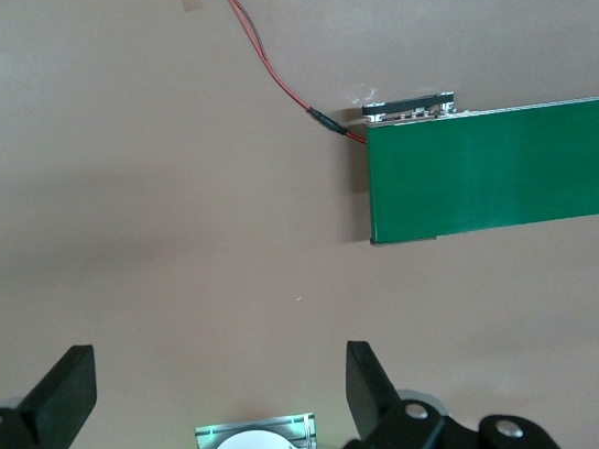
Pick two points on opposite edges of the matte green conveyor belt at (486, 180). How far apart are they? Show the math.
Real size ≈ 14.7 cm
Edge pixels: (478, 112), (492, 227)
Size in pixels = sqrt((492 - 478)^2 + (227 - 112)^2) = 116 px
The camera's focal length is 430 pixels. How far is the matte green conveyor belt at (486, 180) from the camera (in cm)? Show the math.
Depth = focal length * real size / size in pixels = 430 * 14.7 / 116 = 54.5 cm
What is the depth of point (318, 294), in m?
0.635
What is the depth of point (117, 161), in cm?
57.1
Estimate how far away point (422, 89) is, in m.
0.564
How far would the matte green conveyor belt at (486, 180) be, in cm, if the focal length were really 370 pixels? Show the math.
Depth = focal length * real size / size in pixels = 370 * 14.7 / 116 = 46.9 cm
